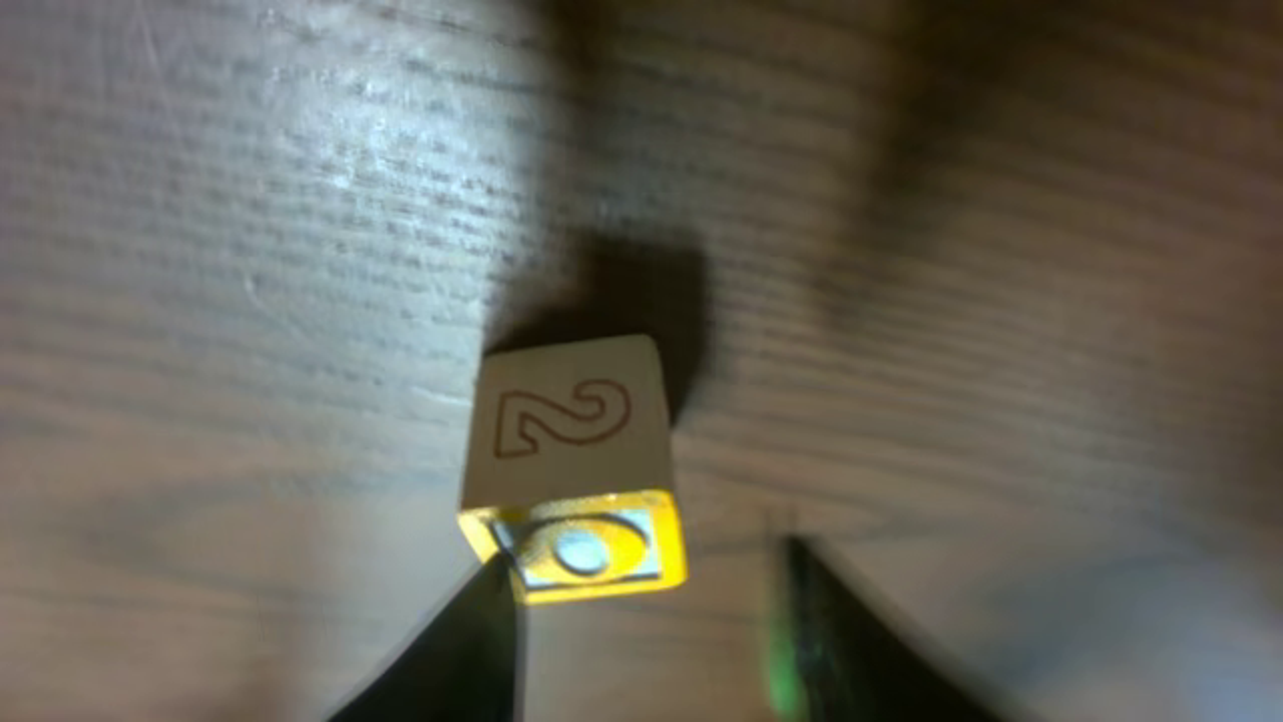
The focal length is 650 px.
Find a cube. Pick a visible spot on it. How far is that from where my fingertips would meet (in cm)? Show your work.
Where the fingertips would meet: at (633, 596), depth ≈ 9.5 cm
Cube: at (568, 504), depth ≈ 8.6 cm
Ahead = object depth - fingertip depth = 8.6 - 9.5 = -0.9 cm
Right of the fingertips ≈ -0.9 cm
Down from the fingertips ≈ -1.6 cm
Straight-line distance = sqrt(ahead^2 + right^2 + down^2) = sqrt((-0.9)^2 + (-0.9)^2 + (-1.6)^2) = 2.0 cm
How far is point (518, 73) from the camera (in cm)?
7.7
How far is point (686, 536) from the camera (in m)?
0.158
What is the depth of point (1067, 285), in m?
0.106
